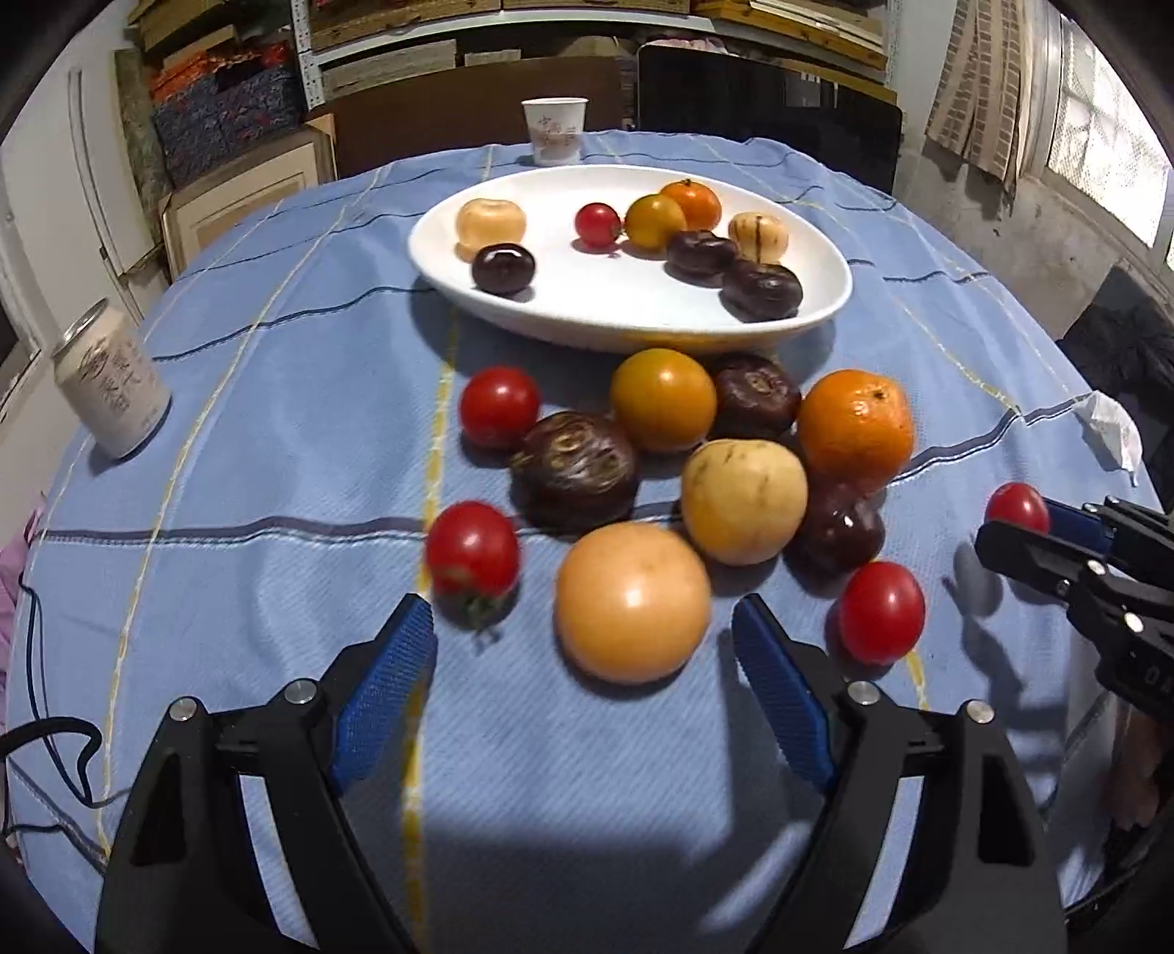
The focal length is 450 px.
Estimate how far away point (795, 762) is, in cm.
6.8
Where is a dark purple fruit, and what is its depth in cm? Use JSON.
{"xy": [503, 269], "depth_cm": 19.7}
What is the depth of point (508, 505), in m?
0.154
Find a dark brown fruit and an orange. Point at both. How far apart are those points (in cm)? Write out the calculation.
Dark brown fruit: pixel (577, 478), depth: about 13.7 cm
Orange: pixel (853, 422), depth: about 13.2 cm
Difference across the image: about 9.6 cm
Depth difference = 13.7 - 13.2 = 0.5 cm
Distance = sqrt(difference across the image^2 + depth difference^2) = sqrt(9.6^2 + 0.5^2) = 9.6 cm
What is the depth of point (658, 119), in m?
0.955
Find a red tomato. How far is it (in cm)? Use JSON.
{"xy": [882, 604], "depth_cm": 10.3}
